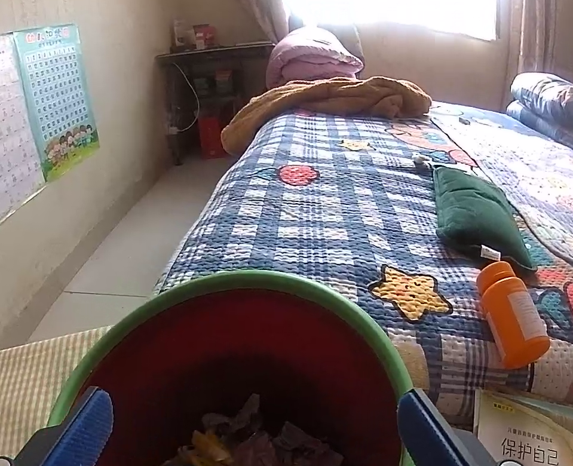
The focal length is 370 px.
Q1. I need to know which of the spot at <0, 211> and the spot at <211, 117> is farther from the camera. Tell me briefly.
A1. Looks like the spot at <211, 117>.

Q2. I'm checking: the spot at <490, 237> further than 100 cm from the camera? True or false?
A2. false

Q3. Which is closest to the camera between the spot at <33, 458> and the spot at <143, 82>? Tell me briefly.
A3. The spot at <33, 458>.

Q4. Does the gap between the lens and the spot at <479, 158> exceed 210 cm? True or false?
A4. false

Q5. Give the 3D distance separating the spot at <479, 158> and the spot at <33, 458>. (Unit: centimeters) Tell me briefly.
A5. Looks like 104.6 cm.

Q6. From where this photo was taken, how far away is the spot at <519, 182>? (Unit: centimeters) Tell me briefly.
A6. Maybe 77.4 cm.

